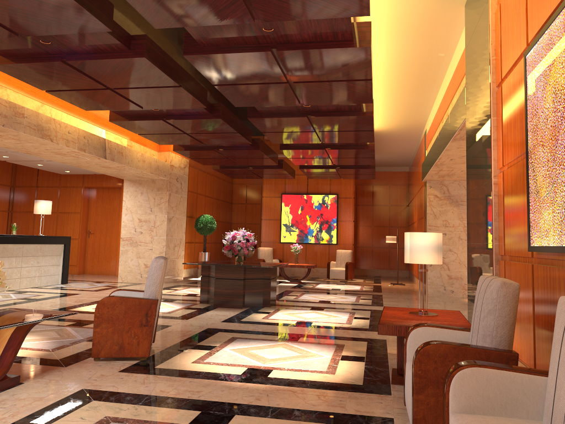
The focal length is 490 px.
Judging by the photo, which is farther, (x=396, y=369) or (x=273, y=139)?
(x=273, y=139)

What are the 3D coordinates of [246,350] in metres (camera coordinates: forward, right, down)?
(5.15, -0.38, 1.67)

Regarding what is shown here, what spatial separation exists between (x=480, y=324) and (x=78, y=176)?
14263mm

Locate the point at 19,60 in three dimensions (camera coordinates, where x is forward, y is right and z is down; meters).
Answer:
(6.13, -3.30, -1.65)

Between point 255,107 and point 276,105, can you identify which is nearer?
point 276,105

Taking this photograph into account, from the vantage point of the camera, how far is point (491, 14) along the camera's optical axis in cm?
479

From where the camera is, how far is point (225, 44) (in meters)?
5.59

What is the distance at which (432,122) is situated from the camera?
34.5 ft

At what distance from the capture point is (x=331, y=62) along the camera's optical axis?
579 cm

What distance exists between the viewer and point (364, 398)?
12.0ft

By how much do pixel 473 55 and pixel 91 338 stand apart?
5406 millimetres

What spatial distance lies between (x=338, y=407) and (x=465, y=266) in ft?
29.1

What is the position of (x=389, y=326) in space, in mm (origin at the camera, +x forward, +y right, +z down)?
(3794, 833, 1036)

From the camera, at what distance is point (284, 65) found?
19.5ft

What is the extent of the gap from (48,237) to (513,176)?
33.4ft

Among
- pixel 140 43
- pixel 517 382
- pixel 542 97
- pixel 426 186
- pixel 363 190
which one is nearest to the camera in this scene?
pixel 517 382

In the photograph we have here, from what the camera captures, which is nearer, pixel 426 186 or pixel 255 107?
pixel 255 107

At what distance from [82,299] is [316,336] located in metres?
5.05

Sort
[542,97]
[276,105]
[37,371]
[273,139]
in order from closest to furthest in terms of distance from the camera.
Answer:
[542,97] → [37,371] → [276,105] → [273,139]

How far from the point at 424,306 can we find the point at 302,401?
6.45 metres

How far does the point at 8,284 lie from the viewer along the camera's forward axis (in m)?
10.0

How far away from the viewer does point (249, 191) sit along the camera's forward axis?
19.8m

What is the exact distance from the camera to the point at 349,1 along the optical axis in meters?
4.32
